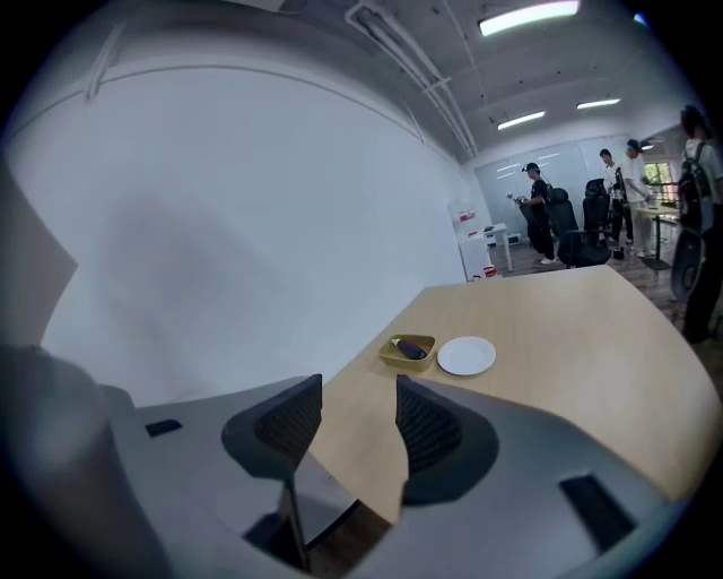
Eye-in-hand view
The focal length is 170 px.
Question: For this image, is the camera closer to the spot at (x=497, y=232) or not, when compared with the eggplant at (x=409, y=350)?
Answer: no

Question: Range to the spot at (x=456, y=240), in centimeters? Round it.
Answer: 172 centimeters

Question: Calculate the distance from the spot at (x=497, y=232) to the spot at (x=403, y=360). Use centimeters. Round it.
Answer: 293 centimeters

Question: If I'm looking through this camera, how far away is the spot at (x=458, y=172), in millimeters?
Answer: 2781 millimeters

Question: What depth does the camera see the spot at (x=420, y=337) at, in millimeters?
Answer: 507 millimeters

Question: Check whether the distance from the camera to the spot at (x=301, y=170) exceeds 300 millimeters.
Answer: yes

